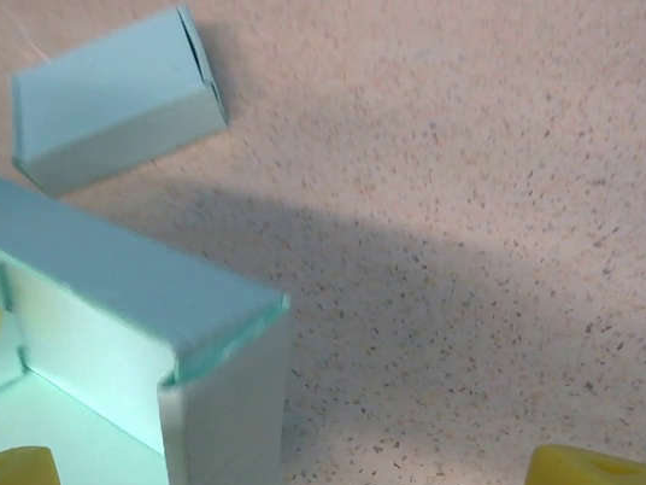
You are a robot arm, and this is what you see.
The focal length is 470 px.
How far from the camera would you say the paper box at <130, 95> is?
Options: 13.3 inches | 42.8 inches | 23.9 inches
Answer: 13.3 inches
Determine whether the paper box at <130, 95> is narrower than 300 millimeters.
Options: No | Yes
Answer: Yes
